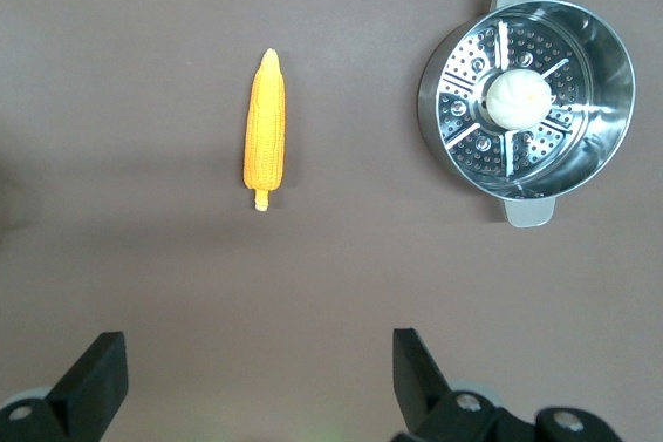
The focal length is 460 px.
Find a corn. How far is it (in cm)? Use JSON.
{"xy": [266, 122], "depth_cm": 57.2}
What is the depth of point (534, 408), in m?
0.689
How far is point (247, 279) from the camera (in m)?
0.651
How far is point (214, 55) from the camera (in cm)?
59.5
